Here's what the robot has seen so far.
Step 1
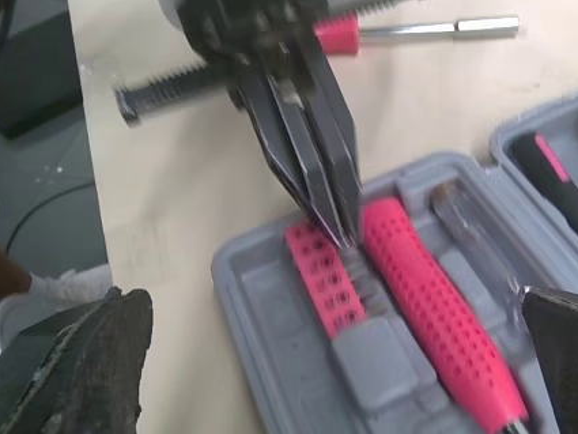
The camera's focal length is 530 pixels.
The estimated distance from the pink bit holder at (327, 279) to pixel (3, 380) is 157 mm.
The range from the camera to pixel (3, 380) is 62 mm.
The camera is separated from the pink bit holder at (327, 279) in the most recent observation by 211 mm.
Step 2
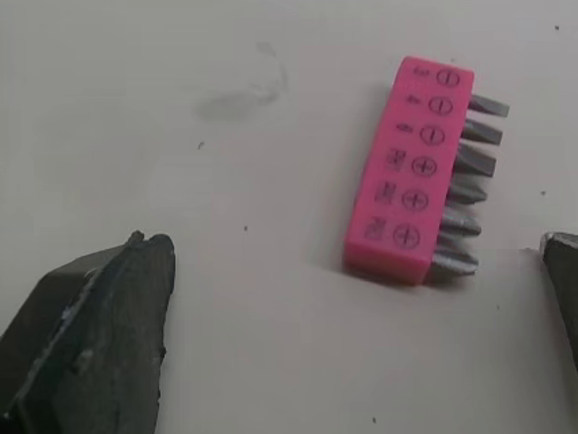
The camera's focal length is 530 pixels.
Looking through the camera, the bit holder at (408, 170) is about 100 mm away.
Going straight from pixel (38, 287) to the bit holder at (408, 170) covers 65 mm.
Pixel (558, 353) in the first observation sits 85 mm from the camera.
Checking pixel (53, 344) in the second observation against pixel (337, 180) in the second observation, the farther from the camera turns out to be pixel (337, 180) in the second observation.
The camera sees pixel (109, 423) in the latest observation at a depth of 64 mm.
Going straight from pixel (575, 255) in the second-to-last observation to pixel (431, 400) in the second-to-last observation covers 81 mm.
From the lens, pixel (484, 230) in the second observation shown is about 106 mm away.
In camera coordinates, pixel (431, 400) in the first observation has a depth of 182 mm.
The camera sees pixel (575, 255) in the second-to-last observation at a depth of 202 mm.
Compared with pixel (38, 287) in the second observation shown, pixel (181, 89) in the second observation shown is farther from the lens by 59 mm.
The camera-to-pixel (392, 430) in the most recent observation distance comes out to 88 mm.
